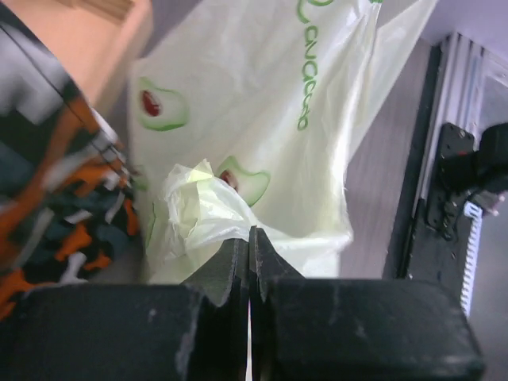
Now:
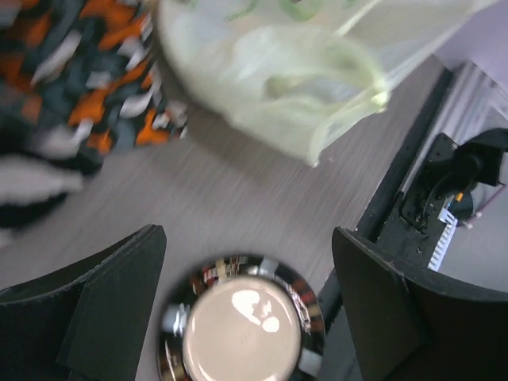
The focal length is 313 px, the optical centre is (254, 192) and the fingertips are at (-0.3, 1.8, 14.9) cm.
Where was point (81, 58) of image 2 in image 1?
[58, 214]
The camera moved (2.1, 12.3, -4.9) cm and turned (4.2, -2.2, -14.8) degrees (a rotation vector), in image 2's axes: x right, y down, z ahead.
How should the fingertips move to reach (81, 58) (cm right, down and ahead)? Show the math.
In image 1: (58, 214)
Lens distortion: small
Corrected for the turn = (58, 214) rotated by (-4.2, 2.2, 14.8) degrees = (72, 188)
Disparity in y = 188 − 58 = 130 px
Pixels from centre = 188 − 192 = -4 px
Depth = (focal length × move down − pixels from centre × move ahead) / disparity = (313 × 12.3 − (-4) × (-4.9)) / 130 = (3849.9 − 19.6) / 130 = 3830.3 / 130 = 29.5 cm
Right of the camera ≈ -16.6 cm
Down from the camera ≈ -12.8 cm
Offset = (right, down, depth) − fingertips = (-16.6, -12.8, 29.5) − (-0.3, 1.8, 14.9) = (-16.3, -14.6, 14.6) cm
If I closed now, would that point be between the fingertips? no
